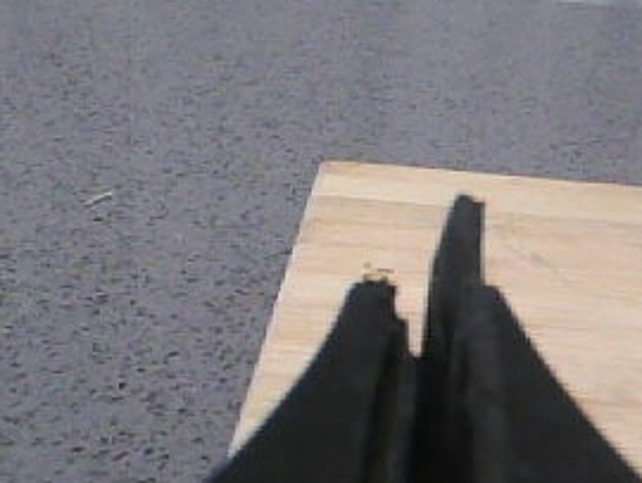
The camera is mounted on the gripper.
(1) Where along the depth axis is the surface at x=612, y=403, counting from the camera in inches?
Solution: 11.2 inches
(2) The surface at x=619, y=443 or the surface at x=86, y=391: which one is nearer the camera?
Solution: The surface at x=619, y=443
(3) please estimate depth for the surface at x=139, y=431
In inches, please.
Solution: 11.7 inches
(4) Estimate how far from the lens the surface at x=219, y=324 is. In inches, please.
Solution: 13.6 inches
(5) Give the depth of the surface at x=543, y=215 relative to the camera. In inches, please.
Solution: 15.2 inches
(6) How far does the camera sit from the surface at x=493, y=158 in inches?
Solution: 19.0 inches
(7) Estimate the distance that separates the surface at x=543, y=215 and the surface at x=619, y=443. In inches, please.
Solution: 5.0 inches
